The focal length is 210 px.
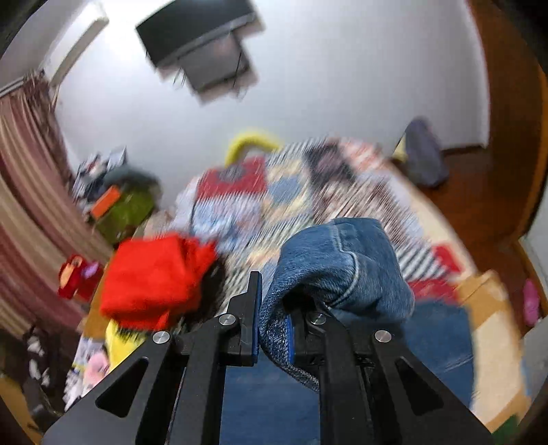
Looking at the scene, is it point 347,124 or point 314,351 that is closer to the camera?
point 314,351

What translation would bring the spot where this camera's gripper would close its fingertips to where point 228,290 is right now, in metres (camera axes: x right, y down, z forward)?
(-0.092, 0.114, 0.347)

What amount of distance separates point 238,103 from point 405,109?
45.80 inches

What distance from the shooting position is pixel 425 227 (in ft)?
1.38

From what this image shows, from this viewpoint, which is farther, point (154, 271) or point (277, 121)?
point (277, 121)

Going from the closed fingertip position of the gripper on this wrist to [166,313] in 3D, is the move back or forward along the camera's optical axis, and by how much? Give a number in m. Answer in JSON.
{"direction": "forward", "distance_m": 0.232}

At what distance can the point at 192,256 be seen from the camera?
458 mm

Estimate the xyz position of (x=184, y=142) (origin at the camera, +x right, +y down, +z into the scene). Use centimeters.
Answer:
(-61.0, -62.1, 140.0)

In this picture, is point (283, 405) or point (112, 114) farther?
point (112, 114)

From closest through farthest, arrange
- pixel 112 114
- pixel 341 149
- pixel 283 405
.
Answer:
pixel 283 405
pixel 341 149
pixel 112 114

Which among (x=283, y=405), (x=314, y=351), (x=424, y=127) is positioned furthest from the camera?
(x=424, y=127)

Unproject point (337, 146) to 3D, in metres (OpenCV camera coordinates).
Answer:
(0.251, -0.285, 0.687)

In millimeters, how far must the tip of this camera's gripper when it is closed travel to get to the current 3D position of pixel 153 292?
327

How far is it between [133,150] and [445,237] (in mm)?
1984

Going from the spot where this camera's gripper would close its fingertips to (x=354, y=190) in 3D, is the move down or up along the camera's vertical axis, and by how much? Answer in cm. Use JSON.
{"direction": "up", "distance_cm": 13.2}

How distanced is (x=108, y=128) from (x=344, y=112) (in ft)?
6.10

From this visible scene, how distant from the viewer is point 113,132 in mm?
1298

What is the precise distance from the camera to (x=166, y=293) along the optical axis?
0.36 metres

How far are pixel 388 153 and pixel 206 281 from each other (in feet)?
5.01

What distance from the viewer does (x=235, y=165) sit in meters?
0.76

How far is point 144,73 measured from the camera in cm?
100.4

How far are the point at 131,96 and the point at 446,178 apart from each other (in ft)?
7.64

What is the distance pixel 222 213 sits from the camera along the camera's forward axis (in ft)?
2.12

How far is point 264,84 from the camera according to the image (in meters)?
1.11

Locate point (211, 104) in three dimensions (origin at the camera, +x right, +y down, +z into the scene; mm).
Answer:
(-370, -809, 1209)

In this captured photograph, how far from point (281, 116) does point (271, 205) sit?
2.921 ft

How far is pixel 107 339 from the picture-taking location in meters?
0.43
